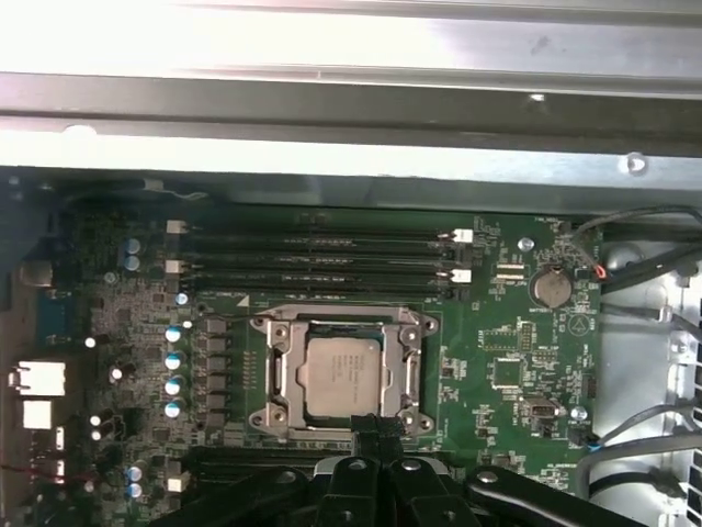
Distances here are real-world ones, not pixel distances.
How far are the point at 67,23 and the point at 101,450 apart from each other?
0.246 meters

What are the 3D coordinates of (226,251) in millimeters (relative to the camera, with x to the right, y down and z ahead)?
(-69, -9, 241)

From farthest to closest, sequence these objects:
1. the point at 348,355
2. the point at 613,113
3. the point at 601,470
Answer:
the point at 601,470, the point at 348,355, the point at 613,113

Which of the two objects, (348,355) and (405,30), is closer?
(348,355)

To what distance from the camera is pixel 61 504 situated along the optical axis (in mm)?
237

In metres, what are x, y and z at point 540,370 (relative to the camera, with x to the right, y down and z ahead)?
(0.109, 0.058, 0.248)

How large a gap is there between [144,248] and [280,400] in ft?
0.372

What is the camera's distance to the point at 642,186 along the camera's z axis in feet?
0.304

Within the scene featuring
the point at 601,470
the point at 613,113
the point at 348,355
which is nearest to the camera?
the point at 613,113

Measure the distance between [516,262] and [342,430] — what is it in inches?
5.32

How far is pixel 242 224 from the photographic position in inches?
9.50

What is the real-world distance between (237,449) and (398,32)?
263 mm

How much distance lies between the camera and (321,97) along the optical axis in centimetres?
8.9

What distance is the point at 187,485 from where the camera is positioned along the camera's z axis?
0.231 m

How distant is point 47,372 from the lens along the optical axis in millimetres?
213

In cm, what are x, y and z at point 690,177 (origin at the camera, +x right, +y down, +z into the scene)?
(7.3, -2.0, 9.3)

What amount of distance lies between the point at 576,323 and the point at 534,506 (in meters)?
0.174

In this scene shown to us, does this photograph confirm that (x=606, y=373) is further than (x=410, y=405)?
Yes

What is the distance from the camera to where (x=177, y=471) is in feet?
0.742

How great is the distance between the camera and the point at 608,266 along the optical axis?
261 millimetres

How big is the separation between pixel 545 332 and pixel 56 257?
27.0 cm

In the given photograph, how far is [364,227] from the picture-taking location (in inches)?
9.50
